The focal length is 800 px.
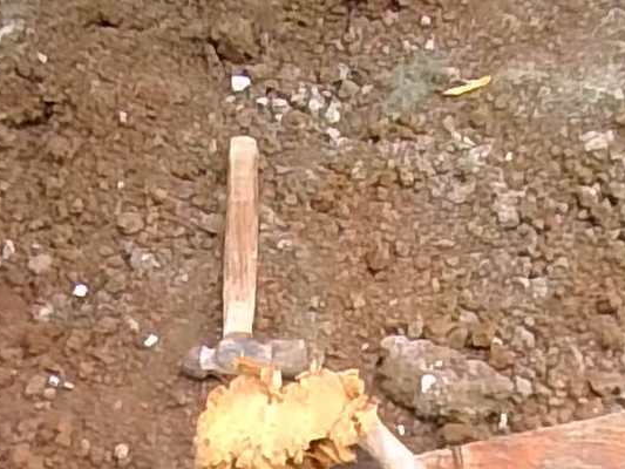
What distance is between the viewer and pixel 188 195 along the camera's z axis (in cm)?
84.0

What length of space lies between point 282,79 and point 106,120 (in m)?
0.21

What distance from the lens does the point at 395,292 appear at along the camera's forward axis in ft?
2.50

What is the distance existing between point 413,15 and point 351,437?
0.82 metres

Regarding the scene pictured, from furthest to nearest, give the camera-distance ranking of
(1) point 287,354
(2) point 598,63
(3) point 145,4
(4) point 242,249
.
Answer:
(3) point 145,4
(2) point 598,63
(4) point 242,249
(1) point 287,354

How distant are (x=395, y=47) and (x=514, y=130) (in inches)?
7.81

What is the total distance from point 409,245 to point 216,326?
206 millimetres

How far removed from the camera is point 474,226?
794 millimetres

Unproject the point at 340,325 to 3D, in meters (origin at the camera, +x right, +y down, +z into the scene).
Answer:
(0.026, 0.084, 0.744)

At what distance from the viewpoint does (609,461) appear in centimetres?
32.5

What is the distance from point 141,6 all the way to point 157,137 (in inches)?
9.71

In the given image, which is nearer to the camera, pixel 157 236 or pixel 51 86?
pixel 157 236

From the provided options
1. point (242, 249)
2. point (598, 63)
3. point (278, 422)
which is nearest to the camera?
point (278, 422)

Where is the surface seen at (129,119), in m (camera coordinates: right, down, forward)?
(-0.205, -0.130, 0.905)

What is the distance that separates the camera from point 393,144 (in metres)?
0.88

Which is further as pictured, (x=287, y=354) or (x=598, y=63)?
(x=598, y=63)

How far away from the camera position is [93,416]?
2.281 feet

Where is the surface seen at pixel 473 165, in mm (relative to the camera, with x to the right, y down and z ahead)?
(169, -72, 840)

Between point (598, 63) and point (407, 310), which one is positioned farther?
point (598, 63)

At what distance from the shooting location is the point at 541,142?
2.765 ft

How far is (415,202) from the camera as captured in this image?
2.711 ft

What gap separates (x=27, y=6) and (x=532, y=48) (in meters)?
0.65

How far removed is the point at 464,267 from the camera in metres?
0.78
